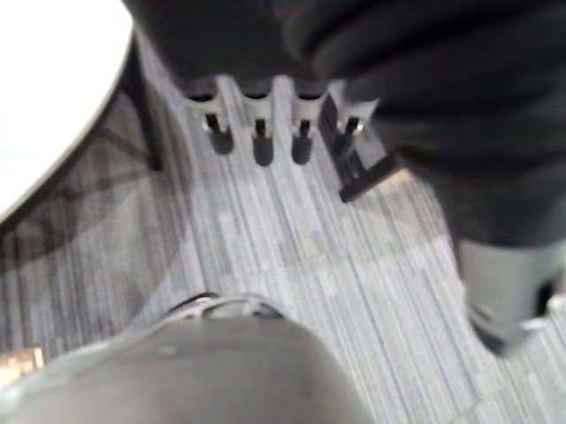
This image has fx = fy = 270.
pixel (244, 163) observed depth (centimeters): 66
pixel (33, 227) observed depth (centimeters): 50
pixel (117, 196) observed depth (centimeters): 56
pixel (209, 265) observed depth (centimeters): 56
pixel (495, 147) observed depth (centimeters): 6
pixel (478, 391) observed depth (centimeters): 64
